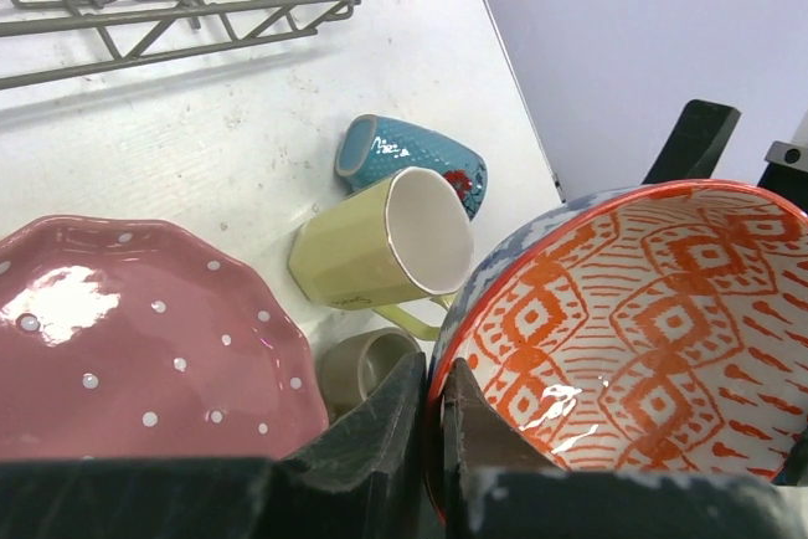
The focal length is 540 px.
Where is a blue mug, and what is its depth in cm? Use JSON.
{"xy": [387, 145], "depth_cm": 39.5}
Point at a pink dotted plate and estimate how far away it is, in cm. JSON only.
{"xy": [121, 348], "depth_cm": 24.7}
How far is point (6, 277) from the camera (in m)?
0.214
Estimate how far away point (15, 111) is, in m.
0.268
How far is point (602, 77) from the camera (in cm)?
71.1
